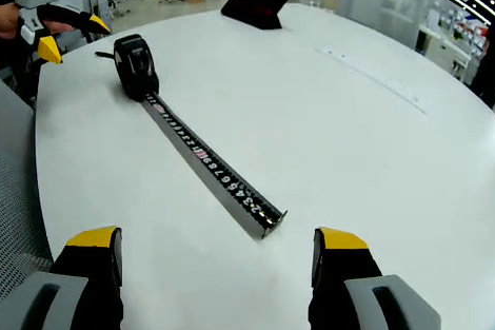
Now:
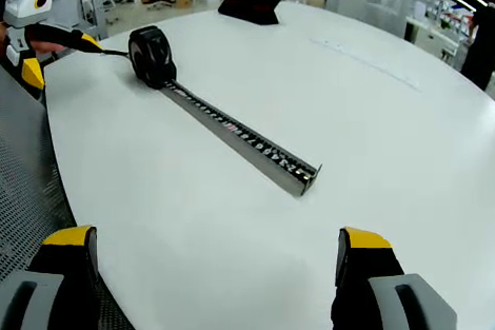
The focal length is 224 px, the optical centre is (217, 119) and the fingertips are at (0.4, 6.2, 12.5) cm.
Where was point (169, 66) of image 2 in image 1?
[151, 78]
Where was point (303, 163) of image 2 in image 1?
[268, 205]
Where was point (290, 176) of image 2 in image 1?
[251, 218]
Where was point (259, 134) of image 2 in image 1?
[228, 165]
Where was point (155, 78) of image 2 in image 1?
[135, 91]
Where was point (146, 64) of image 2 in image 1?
[128, 76]
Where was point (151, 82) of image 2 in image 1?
[132, 94]
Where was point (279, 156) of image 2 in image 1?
[245, 193]
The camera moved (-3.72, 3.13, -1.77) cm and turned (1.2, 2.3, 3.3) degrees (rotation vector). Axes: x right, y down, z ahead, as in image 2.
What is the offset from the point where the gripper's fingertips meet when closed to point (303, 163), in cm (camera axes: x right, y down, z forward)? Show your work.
Same point in image 1: (268, 205)
Lens distortion: small
With the camera's turn undone = (268, 205) rotated by (-1.2, -2.3, -3.3) degrees = (264, 207)
Shift in y = 207 - 163 = 44 px
Pixels from centre = 207 - 119 = 88 px
Depth = (focal length · move down - pixels from centre · move ahead) / shift = (224 · 3.13 - 88 · (-1.77)) / 44 = (701.12 - (-155.76)) / 44 = 856.88 / 44 = 19.5 cm
Right of the camera ≈ 8.0 cm
Down from the camera ≈ 4.2 cm
From the fingertips = (right, down, depth) - fingertips = (8.0, 4.2, 19.5) - (0.4, 6.2, 12.5) = (7.6, -2.0, 7.0) cm
Between the fingers? no
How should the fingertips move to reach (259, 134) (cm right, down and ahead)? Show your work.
Same point in image 1: (228, 165)
Lens distortion: small
With the camera's turn undone = (228, 165) rotated by (-1.2, -2.3, -3.3) degrees = (222, 169)
Shift in x = 222 - 259 = -37 px
Pixels from centre = 222 - 217 = 5 px
Depth = (focal length · move right - pixels from centre · move ahead) / shift = (224 · (-3.72) - 5 · (-1.77)) / (-37) = (-833.28 - (-8.85)) / (-37) = -824.43 / (-37) = 22.3 cm
Right of the camera = (x - centre x) · depth / focal length = (259 - 217) · 22.3 / 224 = 4.2 cm
Down from the camera = (y - centre y) · depth / focal length = (134 - 119) · 22.3 / 224 = 1.5 cm
From the fingertips = (right, down, depth) - fingertips = (4.2, 1.5, 22.3) - (0.4, 6.2, 12.5) = (3.8, -4.7, 9.8) cm
Between the fingers? no
